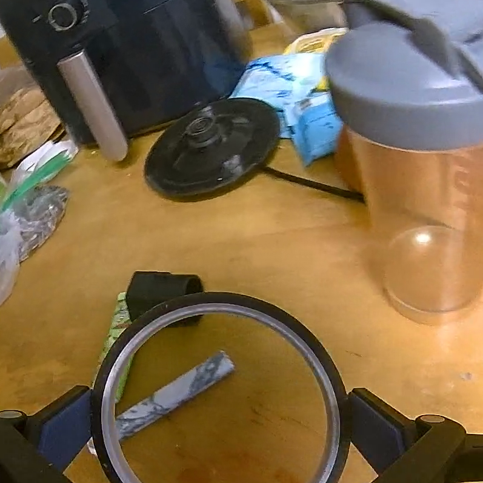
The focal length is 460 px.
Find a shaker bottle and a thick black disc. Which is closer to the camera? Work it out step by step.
Shaker bottle: pixel (430, 79), depth ≈ 14.0 cm
Thick black disc: pixel (214, 148), depth ≈ 43.3 cm
Depths: 14.0 < 43.3
Closer: shaker bottle
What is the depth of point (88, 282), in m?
0.419
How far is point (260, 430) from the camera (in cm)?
27.5
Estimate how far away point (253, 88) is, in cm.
47.6
